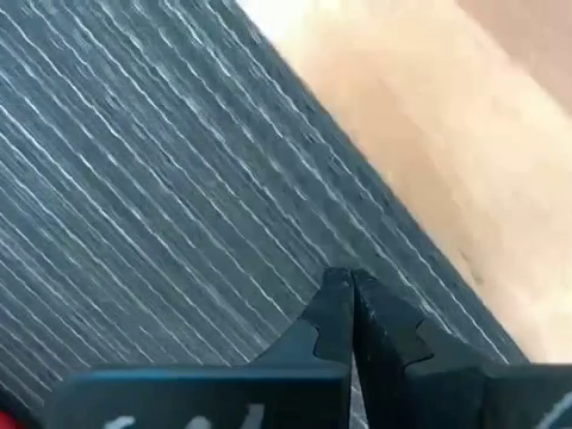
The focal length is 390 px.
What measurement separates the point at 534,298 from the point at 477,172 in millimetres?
40

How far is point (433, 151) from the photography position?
103 millimetres

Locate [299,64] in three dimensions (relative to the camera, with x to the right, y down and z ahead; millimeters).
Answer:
(4, -41, 106)

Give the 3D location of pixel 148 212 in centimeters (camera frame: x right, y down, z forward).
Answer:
(-4.4, -0.1, 12.9)

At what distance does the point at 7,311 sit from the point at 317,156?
0.433 feet

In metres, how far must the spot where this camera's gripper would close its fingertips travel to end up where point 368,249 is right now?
0.012

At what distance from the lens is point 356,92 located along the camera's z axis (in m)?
0.104

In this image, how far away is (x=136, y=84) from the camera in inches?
4.62

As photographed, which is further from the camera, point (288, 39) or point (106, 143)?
point (106, 143)

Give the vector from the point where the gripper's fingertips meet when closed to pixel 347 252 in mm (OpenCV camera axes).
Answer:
(-1, -8, 9)

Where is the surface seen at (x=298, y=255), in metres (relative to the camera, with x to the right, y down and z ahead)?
(0.004, 0.013, 0.120)

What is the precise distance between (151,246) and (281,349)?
83 millimetres

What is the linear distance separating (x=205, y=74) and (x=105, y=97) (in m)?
0.033

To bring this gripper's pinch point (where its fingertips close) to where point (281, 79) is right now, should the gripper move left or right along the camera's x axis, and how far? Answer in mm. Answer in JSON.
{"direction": "left", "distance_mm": 20}

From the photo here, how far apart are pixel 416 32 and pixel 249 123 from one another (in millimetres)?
51

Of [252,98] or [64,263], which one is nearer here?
[252,98]

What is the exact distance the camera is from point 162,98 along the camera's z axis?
0.383 feet

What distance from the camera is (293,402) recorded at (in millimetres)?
35

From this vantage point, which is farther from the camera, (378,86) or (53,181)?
(53,181)

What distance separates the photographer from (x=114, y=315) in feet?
0.467

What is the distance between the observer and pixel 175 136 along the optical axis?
0.119m

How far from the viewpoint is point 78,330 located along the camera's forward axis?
14.8 centimetres

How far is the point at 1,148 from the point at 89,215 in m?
0.036

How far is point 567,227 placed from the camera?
96 mm

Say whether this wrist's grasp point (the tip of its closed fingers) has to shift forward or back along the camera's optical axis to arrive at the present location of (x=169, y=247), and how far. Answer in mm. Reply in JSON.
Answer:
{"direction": "forward", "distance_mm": 22}
